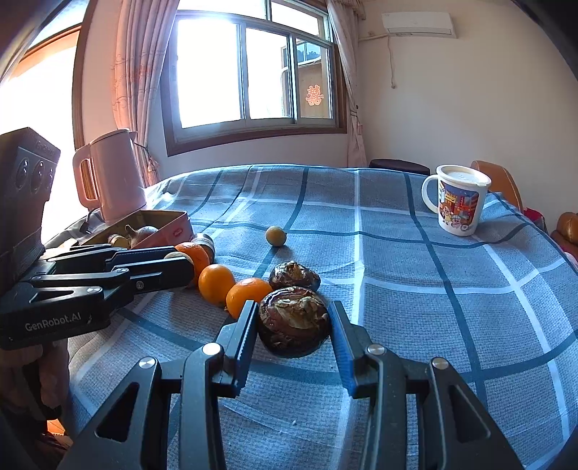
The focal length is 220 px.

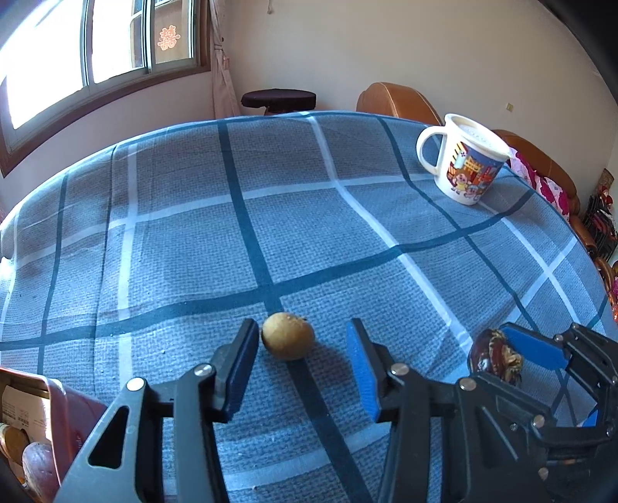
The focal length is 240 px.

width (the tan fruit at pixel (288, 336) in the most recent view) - 0.026 metres
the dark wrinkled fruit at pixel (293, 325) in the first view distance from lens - 0.102 metres
